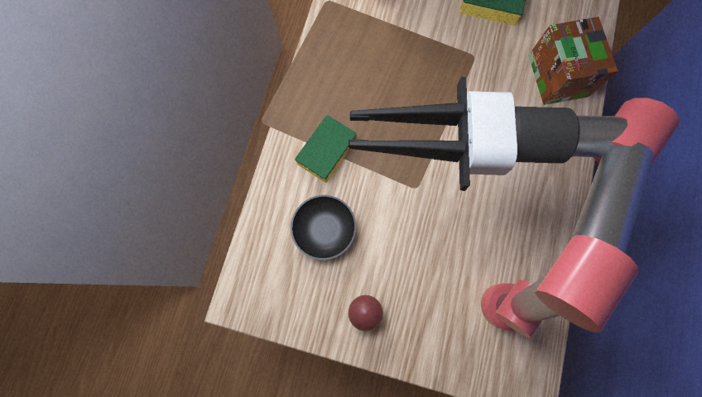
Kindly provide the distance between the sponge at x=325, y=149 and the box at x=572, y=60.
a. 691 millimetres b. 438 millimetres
b. 438 millimetres
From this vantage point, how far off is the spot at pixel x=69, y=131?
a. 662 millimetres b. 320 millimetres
a. 662 millimetres
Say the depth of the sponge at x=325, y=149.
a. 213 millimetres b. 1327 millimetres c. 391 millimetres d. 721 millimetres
d. 721 millimetres
